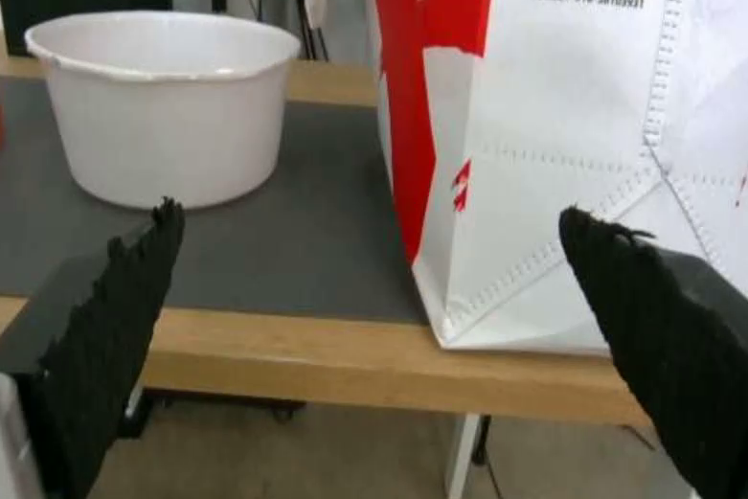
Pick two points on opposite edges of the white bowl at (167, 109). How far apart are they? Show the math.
Real size ≈ 18.3 cm
Edges: (54, 109), (283, 109)
Apparent size = 283 - 54 = 229 px
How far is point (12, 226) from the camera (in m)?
0.349
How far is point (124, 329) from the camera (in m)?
0.093
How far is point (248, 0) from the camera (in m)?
1.933
